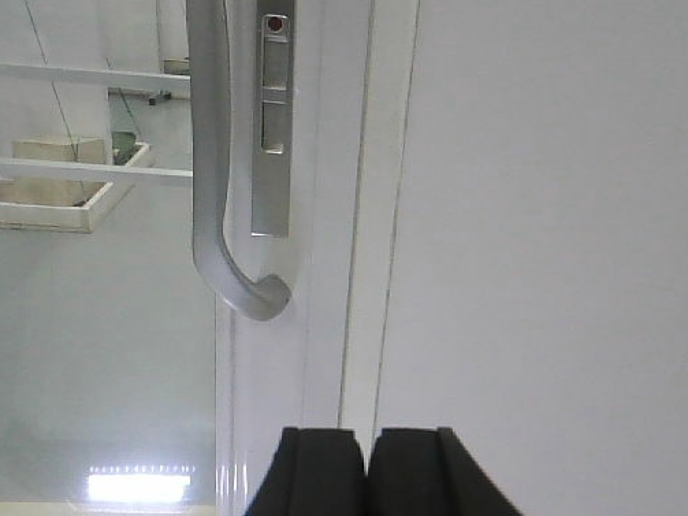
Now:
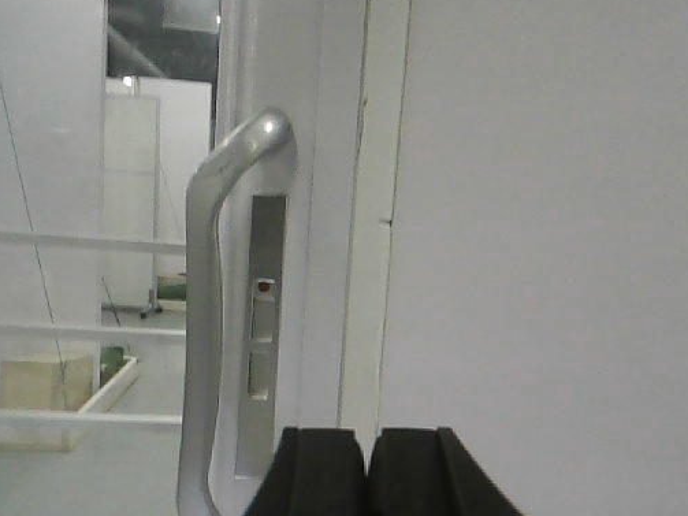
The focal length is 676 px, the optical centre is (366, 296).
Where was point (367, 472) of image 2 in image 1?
on the gripper
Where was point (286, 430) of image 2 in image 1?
on the gripper
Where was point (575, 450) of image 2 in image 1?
[603, 174]
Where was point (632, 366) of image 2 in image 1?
[684, 82]
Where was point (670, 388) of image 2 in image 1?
out of view
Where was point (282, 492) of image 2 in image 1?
on the gripper
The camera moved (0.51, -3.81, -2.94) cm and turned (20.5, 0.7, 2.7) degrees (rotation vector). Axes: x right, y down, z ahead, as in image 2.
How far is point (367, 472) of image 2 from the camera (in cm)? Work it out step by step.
In image 1: it moves with the camera, so can't triangulate
Estimated depth ≈ 10.3 cm
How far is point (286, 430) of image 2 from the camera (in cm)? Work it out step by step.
In image 1: it moves with the camera, so can't triangulate
Estimated depth ≈ 11.4 cm
